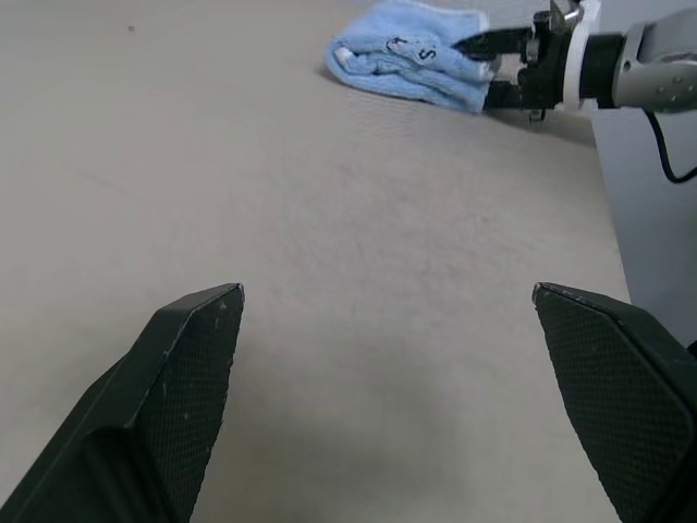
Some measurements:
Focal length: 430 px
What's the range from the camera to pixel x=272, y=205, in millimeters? 255 mm
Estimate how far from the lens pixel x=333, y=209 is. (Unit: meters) 0.26 m
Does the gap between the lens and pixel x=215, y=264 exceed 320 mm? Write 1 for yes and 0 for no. 0
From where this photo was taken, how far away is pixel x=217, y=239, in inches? 9 in
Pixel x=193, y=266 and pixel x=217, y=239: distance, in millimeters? 23 mm
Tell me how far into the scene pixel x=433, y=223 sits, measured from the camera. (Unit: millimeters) 261 mm
